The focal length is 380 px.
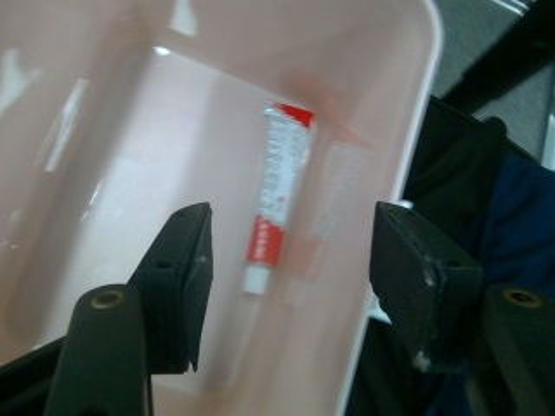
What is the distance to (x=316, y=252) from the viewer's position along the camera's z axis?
20.4 cm

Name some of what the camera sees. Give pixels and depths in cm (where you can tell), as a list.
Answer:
- box floor [106, 200]: 22.6 cm
- red band [266, 241]

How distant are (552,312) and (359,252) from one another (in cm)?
7.7

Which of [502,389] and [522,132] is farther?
[522,132]

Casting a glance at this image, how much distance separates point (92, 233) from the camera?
0.222 metres

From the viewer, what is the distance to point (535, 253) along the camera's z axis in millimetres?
335

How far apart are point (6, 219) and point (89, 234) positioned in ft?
0.145

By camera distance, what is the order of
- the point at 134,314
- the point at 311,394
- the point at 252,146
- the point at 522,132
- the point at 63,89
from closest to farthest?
1. the point at 134,314
2. the point at 311,394
3. the point at 63,89
4. the point at 252,146
5. the point at 522,132

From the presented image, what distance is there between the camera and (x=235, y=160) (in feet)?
0.827

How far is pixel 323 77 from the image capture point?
0.230 m

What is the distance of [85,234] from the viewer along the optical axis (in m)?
0.220

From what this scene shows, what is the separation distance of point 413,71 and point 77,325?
0.154 metres

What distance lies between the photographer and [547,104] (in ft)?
3.854

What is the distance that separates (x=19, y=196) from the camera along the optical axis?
19.7 centimetres

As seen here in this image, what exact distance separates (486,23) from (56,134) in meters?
1.260

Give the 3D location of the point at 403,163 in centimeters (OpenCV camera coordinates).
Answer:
(4.6, -1.6, 14.2)

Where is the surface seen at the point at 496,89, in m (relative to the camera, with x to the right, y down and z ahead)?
(0.276, -0.150, 0.488)

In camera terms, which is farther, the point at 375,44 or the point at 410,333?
the point at 375,44
